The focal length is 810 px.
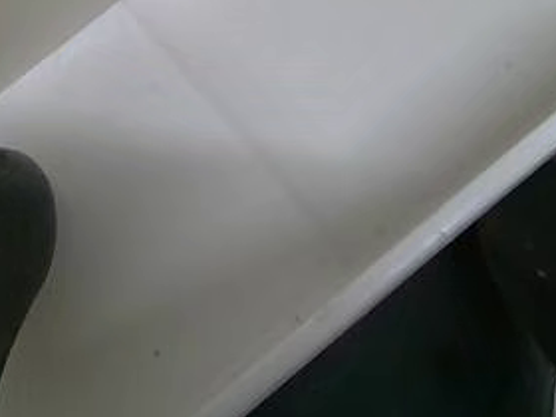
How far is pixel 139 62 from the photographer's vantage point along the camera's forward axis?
0.114m

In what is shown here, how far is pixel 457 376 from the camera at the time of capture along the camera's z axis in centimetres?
11.5

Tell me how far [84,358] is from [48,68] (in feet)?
0.138

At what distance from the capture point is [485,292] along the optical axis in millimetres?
121

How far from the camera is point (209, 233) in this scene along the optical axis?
0.108m

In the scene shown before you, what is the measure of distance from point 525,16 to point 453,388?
53 millimetres

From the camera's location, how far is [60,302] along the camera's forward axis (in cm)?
10.6

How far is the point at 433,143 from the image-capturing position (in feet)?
0.360

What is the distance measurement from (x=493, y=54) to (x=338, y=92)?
0.073ft

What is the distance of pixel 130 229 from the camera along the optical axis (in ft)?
0.355

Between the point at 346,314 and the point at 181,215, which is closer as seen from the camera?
the point at 346,314

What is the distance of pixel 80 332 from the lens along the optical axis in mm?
105

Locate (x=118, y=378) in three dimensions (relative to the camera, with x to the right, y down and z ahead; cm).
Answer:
(-2.1, 2.2, 10.3)

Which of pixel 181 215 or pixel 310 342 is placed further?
pixel 181 215

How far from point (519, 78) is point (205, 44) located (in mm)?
44

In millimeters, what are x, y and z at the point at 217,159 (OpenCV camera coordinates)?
(-8, -7, 110)

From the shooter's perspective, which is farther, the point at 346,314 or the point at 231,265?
the point at 231,265

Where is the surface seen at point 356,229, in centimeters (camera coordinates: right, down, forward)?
(1.0, 0.3, 10.7)

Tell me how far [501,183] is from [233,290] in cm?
4.3

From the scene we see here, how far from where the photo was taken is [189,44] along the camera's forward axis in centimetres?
11.4
